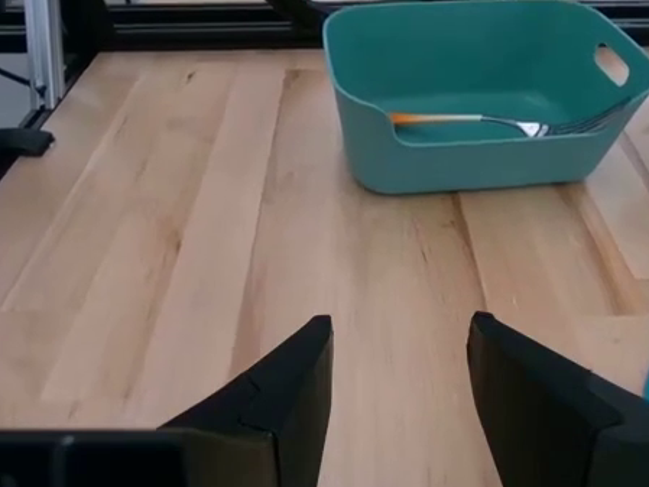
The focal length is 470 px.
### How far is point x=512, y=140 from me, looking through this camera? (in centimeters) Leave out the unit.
29.1

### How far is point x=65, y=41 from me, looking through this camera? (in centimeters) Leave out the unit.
47.3

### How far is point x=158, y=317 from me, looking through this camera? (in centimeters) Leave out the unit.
26.6

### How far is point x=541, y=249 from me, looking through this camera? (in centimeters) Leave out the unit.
28.3

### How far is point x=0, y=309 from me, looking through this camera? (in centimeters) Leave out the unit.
27.6

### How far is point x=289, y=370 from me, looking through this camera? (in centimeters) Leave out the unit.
7.6

